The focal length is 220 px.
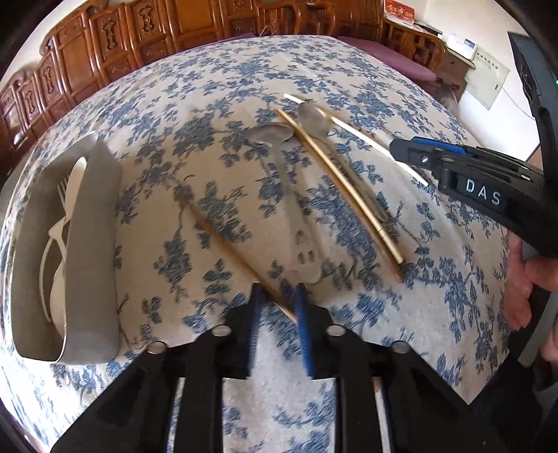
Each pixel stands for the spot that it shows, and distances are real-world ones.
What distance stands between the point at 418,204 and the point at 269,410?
19.6 cm

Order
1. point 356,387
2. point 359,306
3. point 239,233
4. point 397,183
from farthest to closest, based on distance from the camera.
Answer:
1. point 397,183
2. point 239,233
3. point 359,306
4. point 356,387

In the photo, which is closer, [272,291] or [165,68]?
[272,291]

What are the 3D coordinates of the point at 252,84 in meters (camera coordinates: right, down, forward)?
(-0.037, -0.216, 0.245)

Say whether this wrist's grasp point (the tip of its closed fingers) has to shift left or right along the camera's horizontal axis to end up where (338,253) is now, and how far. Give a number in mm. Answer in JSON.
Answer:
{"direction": "right", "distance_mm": 41}

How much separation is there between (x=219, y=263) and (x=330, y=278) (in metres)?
0.073

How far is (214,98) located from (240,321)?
0.884 feet

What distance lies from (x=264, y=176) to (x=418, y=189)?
0.142 metres

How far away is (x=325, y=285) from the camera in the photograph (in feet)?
0.431

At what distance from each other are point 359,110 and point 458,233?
17.7 centimetres

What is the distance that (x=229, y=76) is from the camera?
0.862 feet

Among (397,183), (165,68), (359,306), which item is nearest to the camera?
(359,306)

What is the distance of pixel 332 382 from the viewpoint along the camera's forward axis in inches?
4.15

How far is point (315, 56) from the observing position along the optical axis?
0.313 m

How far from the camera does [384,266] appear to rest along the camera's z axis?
0.448ft

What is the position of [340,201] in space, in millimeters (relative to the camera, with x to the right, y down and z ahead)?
(47, -27, 159)

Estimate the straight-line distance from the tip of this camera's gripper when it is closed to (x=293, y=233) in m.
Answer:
0.042

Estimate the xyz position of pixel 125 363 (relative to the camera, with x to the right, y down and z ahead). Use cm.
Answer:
(-11.0, 9.0, 10.4)

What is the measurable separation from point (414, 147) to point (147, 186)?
0.733 feet

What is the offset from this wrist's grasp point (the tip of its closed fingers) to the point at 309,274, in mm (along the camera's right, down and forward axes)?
(20, -11, 4)

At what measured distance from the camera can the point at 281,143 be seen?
18.6cm

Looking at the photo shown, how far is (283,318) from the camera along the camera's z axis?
4.85 inches

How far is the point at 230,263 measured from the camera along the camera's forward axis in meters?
0.138

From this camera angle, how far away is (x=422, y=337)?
0.372 ft

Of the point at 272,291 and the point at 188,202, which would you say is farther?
the point at 188,202

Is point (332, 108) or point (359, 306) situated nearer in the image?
point (359, 306)

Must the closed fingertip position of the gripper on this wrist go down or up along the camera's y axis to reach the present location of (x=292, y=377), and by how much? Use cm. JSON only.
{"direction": "down", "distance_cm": 4.8}
